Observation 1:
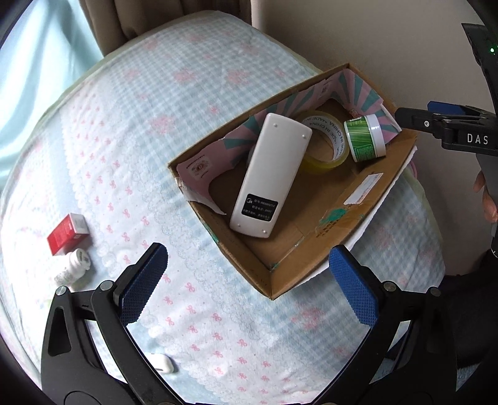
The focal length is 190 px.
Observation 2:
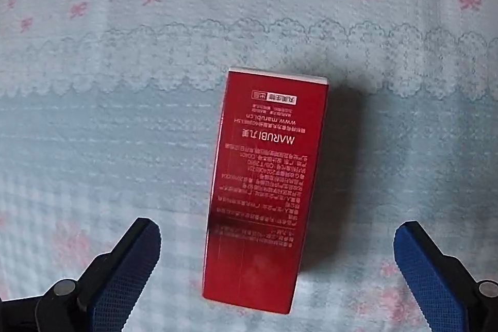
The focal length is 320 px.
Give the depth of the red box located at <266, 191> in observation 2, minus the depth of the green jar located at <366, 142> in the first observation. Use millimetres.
-115 millimetres.
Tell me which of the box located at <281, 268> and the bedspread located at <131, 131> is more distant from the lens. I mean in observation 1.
The bedspread.
